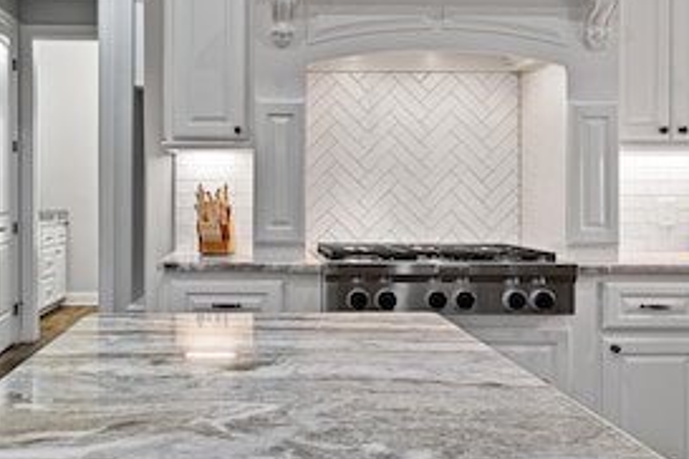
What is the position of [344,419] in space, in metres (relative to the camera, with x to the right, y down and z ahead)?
(0.00, 0.22, 1.01)

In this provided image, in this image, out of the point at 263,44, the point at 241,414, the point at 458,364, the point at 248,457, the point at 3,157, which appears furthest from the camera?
the point at 3,157

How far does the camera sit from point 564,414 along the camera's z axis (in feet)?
3.46

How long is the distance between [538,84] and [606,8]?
44 centimetres

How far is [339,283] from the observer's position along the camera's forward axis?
319 centimetres

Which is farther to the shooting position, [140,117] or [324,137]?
[140,117]

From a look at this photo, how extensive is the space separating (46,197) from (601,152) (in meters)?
6.14

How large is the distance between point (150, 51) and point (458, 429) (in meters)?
3.21

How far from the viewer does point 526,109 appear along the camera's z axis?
4001 millimetres

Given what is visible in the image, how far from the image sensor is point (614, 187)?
3.68 metres

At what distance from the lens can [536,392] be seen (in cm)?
117

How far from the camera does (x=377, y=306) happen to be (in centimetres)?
317

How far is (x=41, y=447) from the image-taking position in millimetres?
874

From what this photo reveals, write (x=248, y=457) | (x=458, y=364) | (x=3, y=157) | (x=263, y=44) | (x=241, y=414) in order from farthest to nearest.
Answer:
(x=3, y=157)
(x=263, y=44)
(x=458, y=364)
(x=241, y=414)
(x=248, y=457)

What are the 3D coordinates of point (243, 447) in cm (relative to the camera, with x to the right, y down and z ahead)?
(-10, 22, 89)

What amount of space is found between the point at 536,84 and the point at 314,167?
103 centimetres

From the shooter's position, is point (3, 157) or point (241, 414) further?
point (3, 157)

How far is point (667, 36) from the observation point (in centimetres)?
378

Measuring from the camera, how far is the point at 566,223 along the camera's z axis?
143 inches

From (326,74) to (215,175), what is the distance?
670 millimetres

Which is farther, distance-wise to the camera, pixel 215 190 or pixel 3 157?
pixel 3 157

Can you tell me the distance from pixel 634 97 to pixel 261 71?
1.57m

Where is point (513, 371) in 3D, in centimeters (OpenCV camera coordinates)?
(24, 20, 129)
